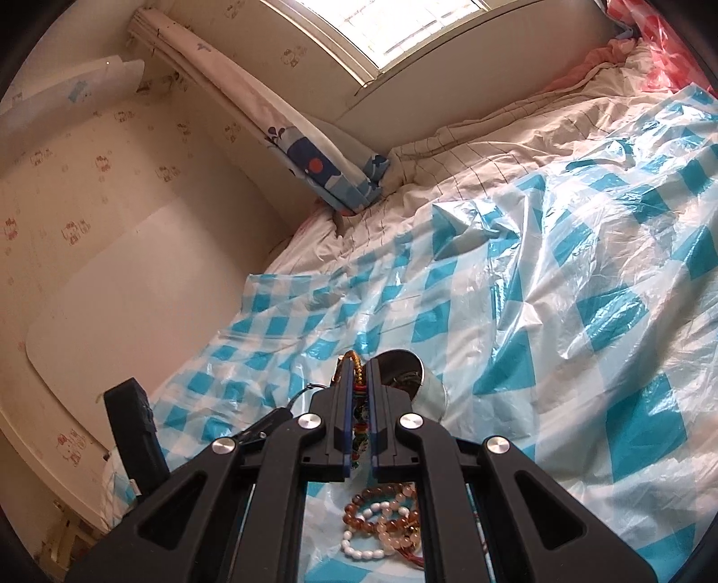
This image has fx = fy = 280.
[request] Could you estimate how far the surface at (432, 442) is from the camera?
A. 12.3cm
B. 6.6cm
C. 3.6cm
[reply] B.
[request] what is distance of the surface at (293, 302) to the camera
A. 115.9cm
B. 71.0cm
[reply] B.
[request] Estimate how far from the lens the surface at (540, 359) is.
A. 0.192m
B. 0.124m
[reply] A.
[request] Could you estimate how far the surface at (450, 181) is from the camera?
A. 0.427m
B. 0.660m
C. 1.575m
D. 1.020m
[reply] B.
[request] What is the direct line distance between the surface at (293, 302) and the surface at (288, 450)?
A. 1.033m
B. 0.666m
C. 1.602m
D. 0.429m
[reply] B.
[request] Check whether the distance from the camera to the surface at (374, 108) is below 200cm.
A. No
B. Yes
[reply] B.
